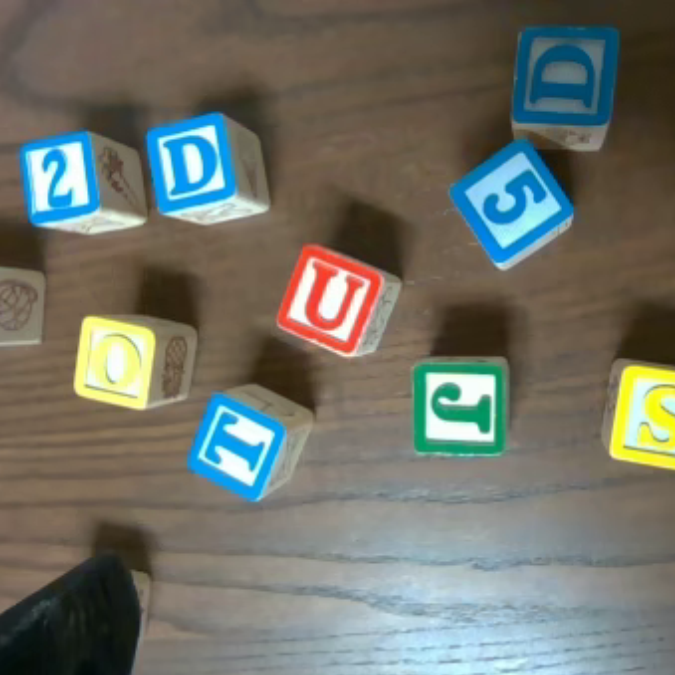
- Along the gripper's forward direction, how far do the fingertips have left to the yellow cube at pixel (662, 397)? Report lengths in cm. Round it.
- 10 centimeters
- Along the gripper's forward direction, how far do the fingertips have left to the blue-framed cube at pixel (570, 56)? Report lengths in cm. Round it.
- 15 centimeters
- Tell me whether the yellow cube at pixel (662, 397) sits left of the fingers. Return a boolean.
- false
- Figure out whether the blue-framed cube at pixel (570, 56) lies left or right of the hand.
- right
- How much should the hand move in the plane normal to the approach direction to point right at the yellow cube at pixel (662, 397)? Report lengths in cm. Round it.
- 7 centimeters right, 2 centimeters down
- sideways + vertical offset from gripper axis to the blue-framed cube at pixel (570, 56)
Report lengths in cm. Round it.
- 4 centimeters right, 7 centimeters up
